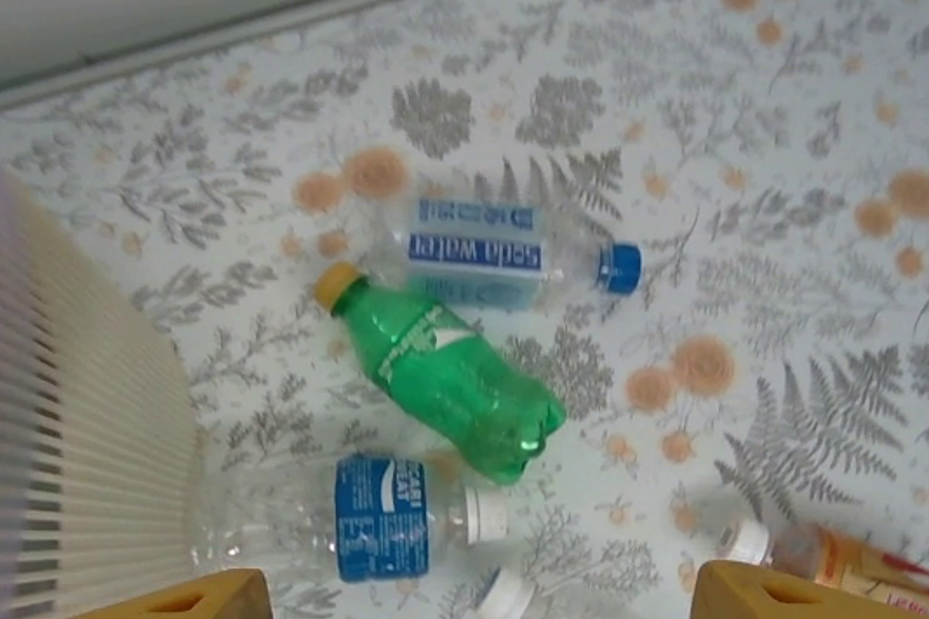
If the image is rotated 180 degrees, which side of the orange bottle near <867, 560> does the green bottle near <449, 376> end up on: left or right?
right

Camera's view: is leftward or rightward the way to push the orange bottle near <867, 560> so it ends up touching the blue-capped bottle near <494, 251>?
leftward

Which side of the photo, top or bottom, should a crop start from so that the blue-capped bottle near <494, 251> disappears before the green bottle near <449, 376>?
top

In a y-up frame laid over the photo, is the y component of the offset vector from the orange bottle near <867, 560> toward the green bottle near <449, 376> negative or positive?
positive

